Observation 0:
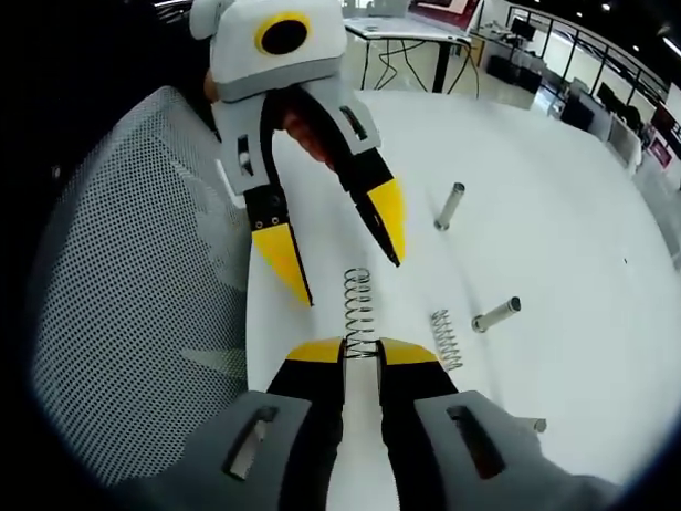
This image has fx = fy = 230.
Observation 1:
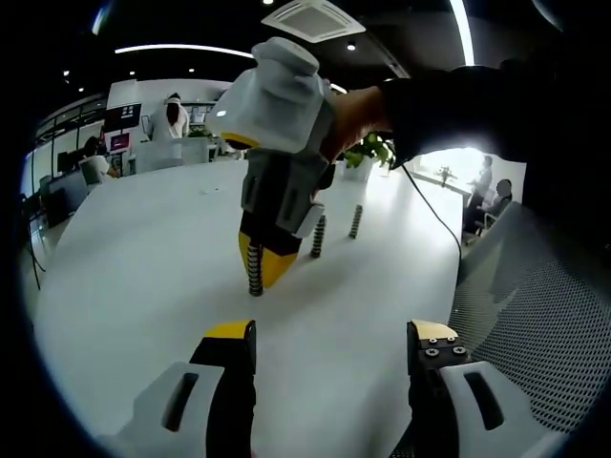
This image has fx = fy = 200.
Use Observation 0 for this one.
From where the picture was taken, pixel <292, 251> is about 12.3 cm away.
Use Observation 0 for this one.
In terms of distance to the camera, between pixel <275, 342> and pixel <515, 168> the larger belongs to pixel <515, 168>.
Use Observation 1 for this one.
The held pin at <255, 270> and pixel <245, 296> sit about 3.7 cm from each other.
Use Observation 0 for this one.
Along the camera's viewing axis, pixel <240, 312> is 22.4 cm out.
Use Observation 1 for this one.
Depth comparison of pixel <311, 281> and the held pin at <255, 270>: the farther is pixel <311, 281>.
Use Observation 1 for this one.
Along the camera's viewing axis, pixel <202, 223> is 32.2 cm out.
